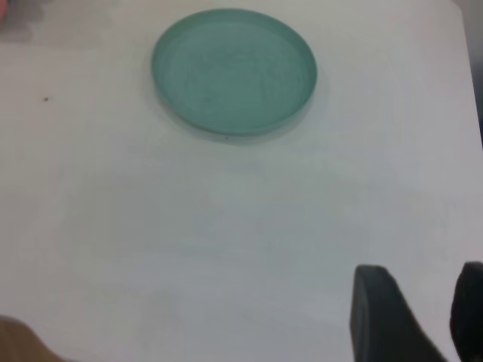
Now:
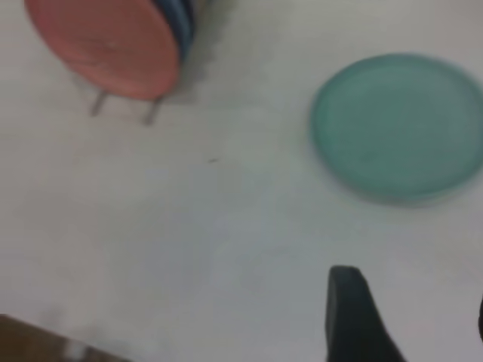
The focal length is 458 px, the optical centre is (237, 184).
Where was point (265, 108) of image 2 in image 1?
[107, 52]
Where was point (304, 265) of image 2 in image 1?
[146, 195]
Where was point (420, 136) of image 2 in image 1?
[252, 83]
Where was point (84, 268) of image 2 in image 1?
out of view
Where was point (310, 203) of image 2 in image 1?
[153, 140]
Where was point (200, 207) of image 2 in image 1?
[34, 144]
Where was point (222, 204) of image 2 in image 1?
[59, 140]
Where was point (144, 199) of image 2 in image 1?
out of view
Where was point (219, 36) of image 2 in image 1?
out of view
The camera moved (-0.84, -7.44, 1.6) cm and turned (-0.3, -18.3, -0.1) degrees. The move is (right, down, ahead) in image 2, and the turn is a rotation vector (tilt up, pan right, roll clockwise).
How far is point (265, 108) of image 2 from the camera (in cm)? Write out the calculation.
Match in image 1: (107, 52)
Lens distortion: small
Corrected for the turn = (107, 52) rotated by (0.3, 18.3, 0.1) degrees = (257, 54)
Disparity in y = 54 − 108 = -54 px
Pixels from centre = 54 − 184 = -130 px
Depth = (focal length × move down − pixels from centre × move ahead) ÷ disparity = (458 × (-7.44) − (-130) × 1.6) ÷ (-54) = (-3407.52 − (-208)) ÷ (-54) = -3199.52 ÷ (-54) = 59.3 cm
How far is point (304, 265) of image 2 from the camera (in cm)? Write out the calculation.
Match in image 1: (146, 195)
Lens distortion: small
Corrected for the turn = (146, 195) rotated by (0.3, 18.3, 0.1) degrees = (294, 192)
Disparity in y = 192 − 265 = -73 px
Pixels from centre = 192 − 184 = 8 px
Depth = (focal length × move down − pixels from centre × move ahead) ÷ disparity = (458 × (-7.44) − 8 × 1.6) ÷ (-73) = (-3407.52 − 12.8) ÷ (-73) = -3420.32 ÷ (-73) = 46.9 cm
